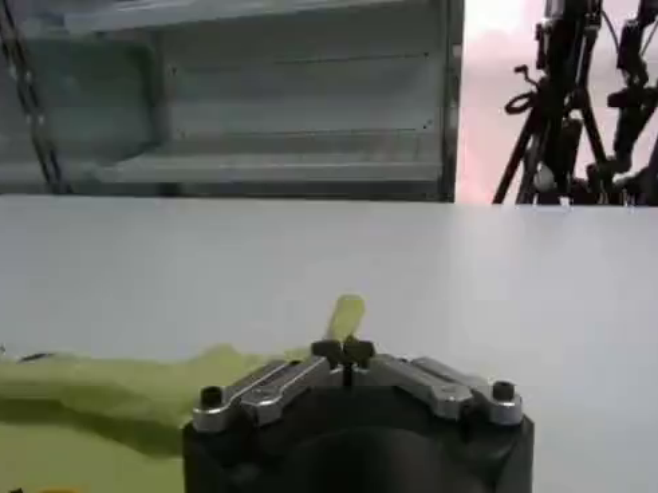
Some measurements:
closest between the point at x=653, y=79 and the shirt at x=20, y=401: the shirt at x=20, y=401
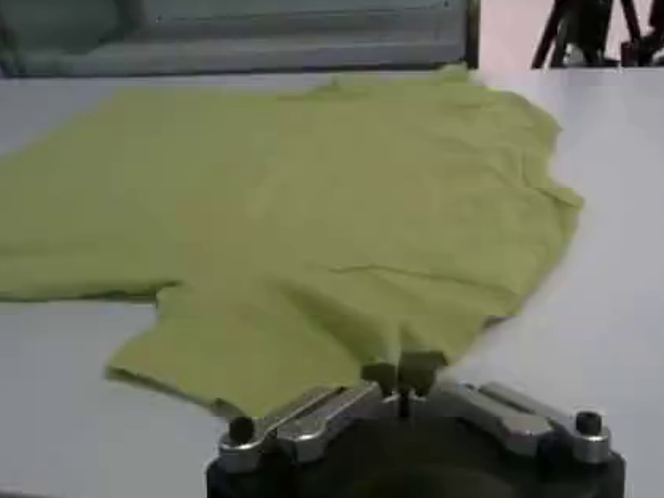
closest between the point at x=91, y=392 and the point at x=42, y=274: the point at x=91, y=392
